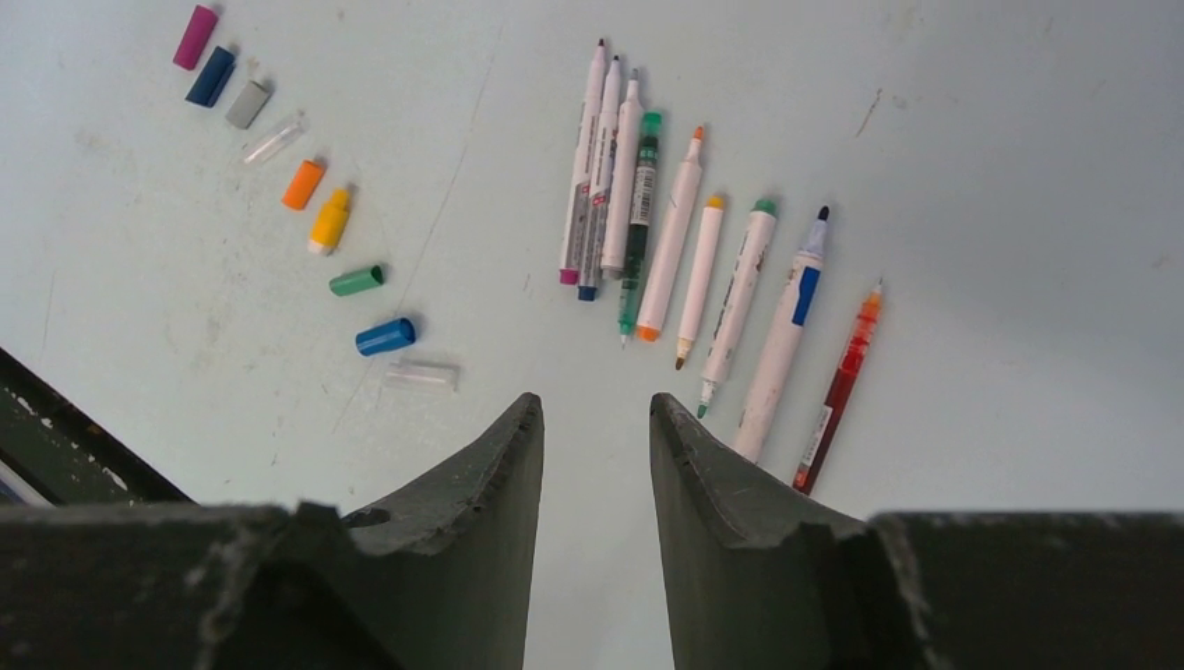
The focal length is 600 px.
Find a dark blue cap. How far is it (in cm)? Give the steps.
Pixel: (388, 335)
Opposite edges: (357, 348), (413, 328)
Size in the image = √((413 - 357)² + (348 - 328)²) = 59 px
Physical size ≈ 3.5 cm
Distance = focal length · physical size / size in the image = 600 · 3.5 / 59 = 35.6 cm
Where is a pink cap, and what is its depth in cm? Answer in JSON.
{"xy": [186, 59], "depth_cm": 39.0}
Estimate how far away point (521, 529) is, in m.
0.12
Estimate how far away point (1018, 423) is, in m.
0.27
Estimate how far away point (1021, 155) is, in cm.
27.4
